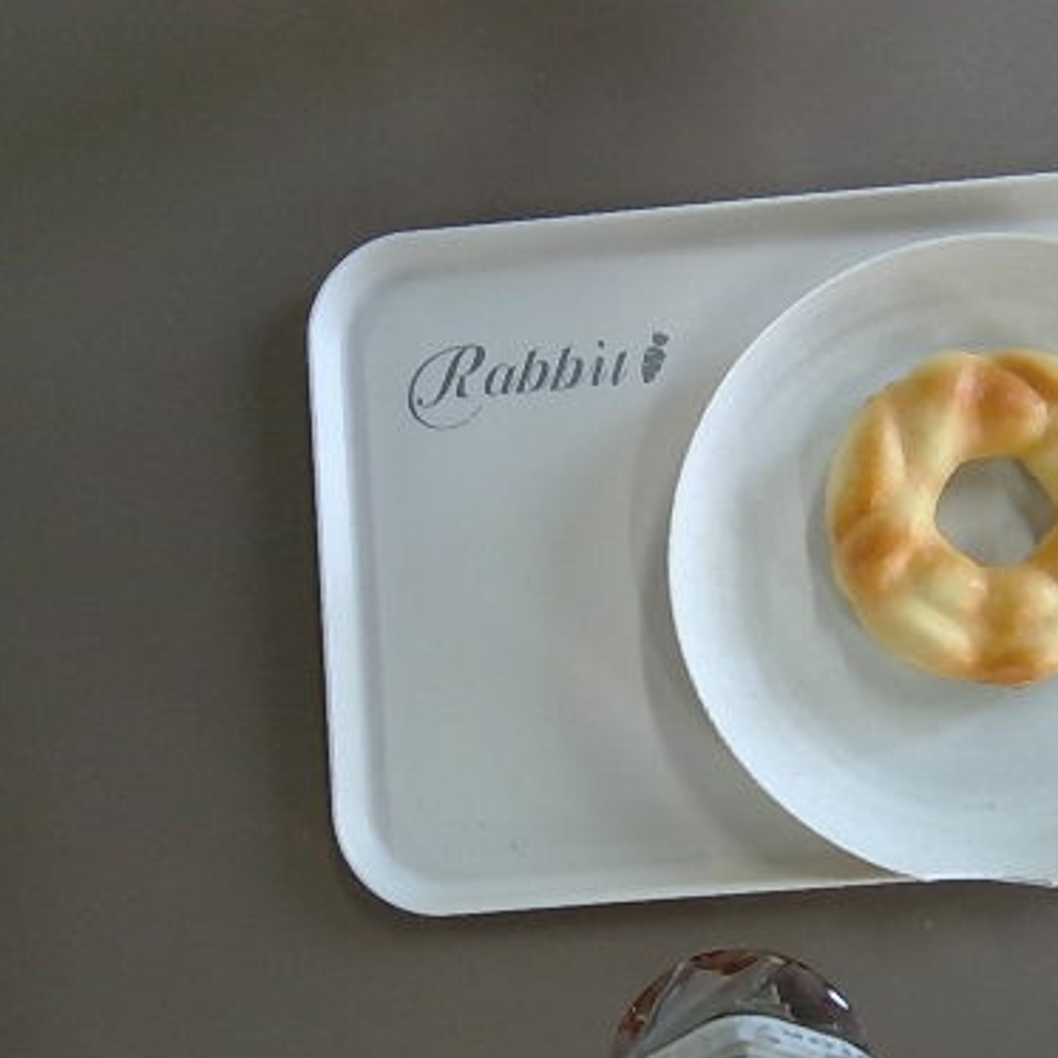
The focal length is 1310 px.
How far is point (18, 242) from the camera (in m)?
0.446
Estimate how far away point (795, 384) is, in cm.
42.0
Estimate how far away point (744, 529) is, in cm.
42.0
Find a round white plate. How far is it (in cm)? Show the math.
Location: (1053, 781)
Opposite edges: (1001, 236), (1001, 877)
Apparent size = 877 - 236 = 641 px
Real size ~ 19.7 cm
Distance = focal length * real size / apparent size = 1310 * 19.7 / 641 = 40.3 cm
